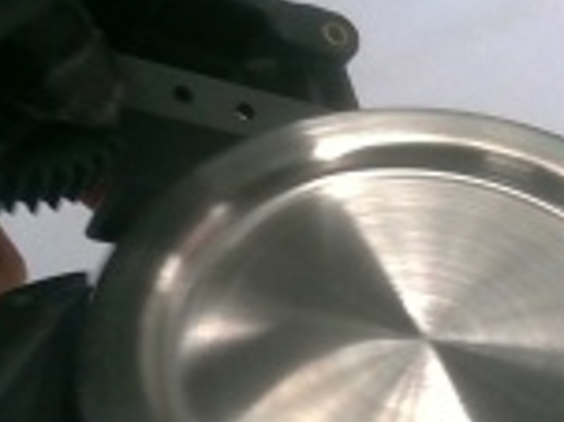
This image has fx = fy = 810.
<question>what is distance of the spot at (225, 125) to the camera
Answer in centimetres.</question>
<answer>12.0 cm</answer>
<question>From this vantage point, how far off is the spot at (405, 46) (centimetres)?</question>
<answer>40.0 cm</answer>
<question>Tell me which of the steel lid at (435, 386) and the spot at (465, 39) sits nearer to the lens.</question>
<answer>the steel lid at (435, 386)</answer>
<question>Estimate the true distance between the steel lid at (435, 386) and the spot at (468, 106). Answer in centimetres.</question>
<answer>30.6 cm</answer>
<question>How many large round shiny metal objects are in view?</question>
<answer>There is one large round shiny metal object.</answer>
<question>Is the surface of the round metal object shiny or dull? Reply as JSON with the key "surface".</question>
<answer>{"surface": "shiny"}</answer>
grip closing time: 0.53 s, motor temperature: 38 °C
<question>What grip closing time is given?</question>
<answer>The grip closing time given is 0.53 s.</answer>
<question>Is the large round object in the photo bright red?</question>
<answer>No, it's silver.</answer>
